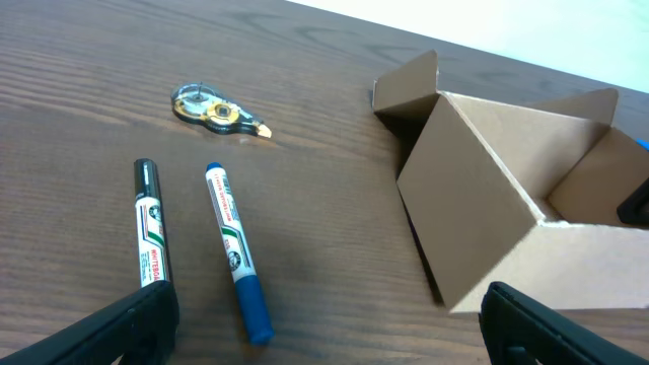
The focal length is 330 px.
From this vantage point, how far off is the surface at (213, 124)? The surface at (213, 124) sits about 0.296 m away.
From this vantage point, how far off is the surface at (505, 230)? The surface at (505, 230) sits about 0.183 m away.
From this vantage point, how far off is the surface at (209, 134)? The surface at (209, 134) sits about 0.298 m away.
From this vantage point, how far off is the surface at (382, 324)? The surface at (382, 324) sits about 0.226 m away.
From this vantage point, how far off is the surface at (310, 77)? The surface at (310, 77) sits about 0.404 m away.
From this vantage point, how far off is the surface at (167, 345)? The surface at (167, 345) sits about 0.092 m away.
